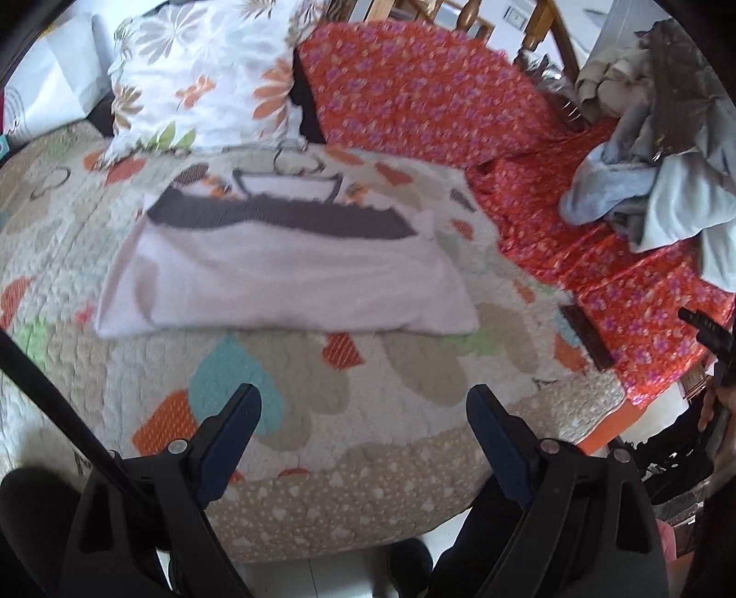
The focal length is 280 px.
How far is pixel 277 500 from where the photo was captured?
0.187m

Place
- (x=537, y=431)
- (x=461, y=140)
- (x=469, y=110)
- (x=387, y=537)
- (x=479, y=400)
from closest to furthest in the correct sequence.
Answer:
(x=479, y=400)
(x=387, y=537)
(x=537, y=431)
(x=469, y=110)
(x=461, y=140)

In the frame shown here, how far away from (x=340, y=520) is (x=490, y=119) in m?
0.853

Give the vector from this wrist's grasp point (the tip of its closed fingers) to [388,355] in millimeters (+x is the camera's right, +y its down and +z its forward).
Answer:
(25, 15, 163)

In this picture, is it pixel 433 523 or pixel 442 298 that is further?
pixel 442 298

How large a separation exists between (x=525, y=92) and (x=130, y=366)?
94.7 centimetres

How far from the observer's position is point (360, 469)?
218 millimetres

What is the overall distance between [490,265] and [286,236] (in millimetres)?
367

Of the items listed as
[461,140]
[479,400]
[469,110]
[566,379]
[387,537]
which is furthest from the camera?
[461,140]

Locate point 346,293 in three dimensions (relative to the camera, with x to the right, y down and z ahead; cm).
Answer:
(-1.9, -1.6, 30.1)

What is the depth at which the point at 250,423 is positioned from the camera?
95 mm

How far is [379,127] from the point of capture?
1.930 feet

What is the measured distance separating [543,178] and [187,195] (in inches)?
31.61

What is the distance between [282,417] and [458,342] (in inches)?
8.85

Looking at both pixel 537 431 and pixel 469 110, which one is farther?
pixel 469 110

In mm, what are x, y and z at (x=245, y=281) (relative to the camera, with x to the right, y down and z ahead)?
(-117, -27, 263)

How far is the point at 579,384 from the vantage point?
13.83 inches

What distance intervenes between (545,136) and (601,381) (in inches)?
25.85

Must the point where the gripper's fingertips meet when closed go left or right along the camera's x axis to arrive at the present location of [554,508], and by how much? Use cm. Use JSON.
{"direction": "right", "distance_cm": 4.5}

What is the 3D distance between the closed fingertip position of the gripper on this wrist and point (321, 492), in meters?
0.143

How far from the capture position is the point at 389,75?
47.5 centimetres

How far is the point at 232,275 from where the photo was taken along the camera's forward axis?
25.9cm

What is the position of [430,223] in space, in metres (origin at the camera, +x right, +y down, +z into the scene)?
(0.109, -0.139, 0.444)

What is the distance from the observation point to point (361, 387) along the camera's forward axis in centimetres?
26.0

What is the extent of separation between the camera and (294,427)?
220 millimetres

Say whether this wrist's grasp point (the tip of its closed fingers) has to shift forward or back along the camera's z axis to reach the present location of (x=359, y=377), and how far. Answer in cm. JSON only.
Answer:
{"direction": "forward", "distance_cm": 13.6}

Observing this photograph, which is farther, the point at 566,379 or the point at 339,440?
the point at 566,379
